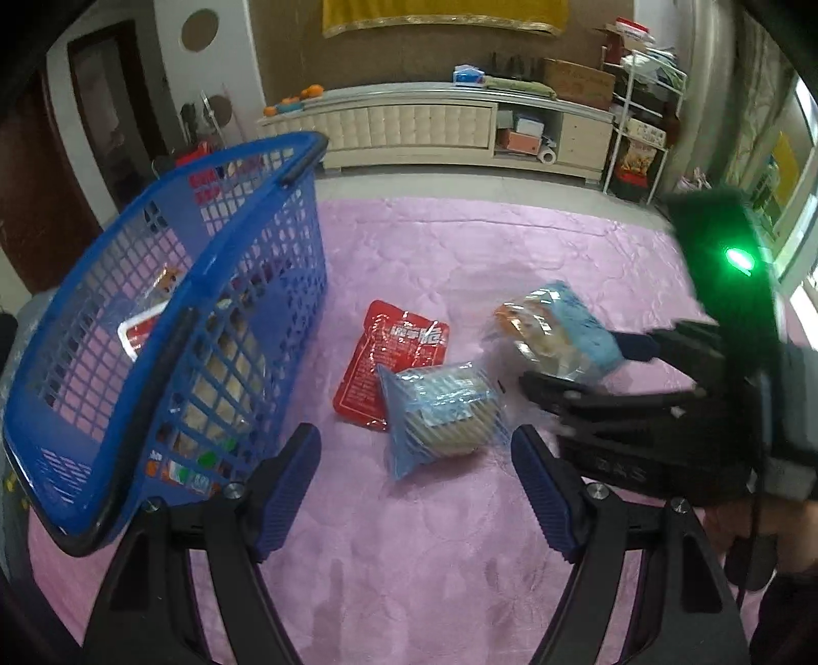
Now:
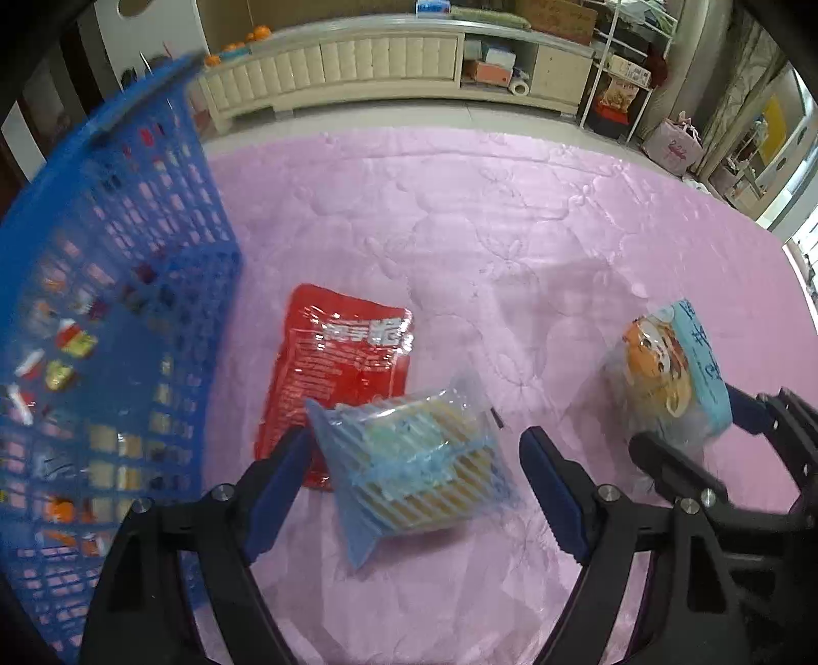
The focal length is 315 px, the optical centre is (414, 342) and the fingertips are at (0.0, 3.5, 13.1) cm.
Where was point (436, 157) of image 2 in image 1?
[470, 224]
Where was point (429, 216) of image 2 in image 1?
[461, 266]
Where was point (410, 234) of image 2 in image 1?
[448, 277]
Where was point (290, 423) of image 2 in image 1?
[362, 382]
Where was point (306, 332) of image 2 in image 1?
[378, 329]
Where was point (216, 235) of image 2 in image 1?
[309, 263]
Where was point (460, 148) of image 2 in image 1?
[488, 217]
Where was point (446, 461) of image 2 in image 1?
[466, 403]
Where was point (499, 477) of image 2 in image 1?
[502, 424]
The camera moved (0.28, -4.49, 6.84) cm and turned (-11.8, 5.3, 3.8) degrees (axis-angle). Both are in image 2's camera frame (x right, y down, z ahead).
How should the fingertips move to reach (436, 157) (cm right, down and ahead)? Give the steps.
Same point in image 1: (470, 224)
Lens distortion: too large to triangulate
Depth ≈ 20.7 cm
Right of the camera ≈ 1.7 cm
Down from the camera ≈ -13.9 cm
Offset = (right, down, depth) − fingertips = (1.7, -13.9, 20.7) − (0.0, 3.5, 13.1) = (1.7, -17.4, 7.6) cm
Between the fingers? no
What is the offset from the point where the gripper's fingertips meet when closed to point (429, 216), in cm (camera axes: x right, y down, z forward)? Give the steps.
Same point in image 1: (461, 266)
Lens distortion: too large to triangulate
Depth ≈ 17.9 cm
Right of the camera ≈ 0.9 cm
Down from the camera ≈ -7.6 cm
Offset = (right, down, depth) − fingertips = (0.9, -7.6, 17.9) − (0.0, 3.5, 13.1) = (0.9, -11.1, 4.8) cm
Between the fingers? no
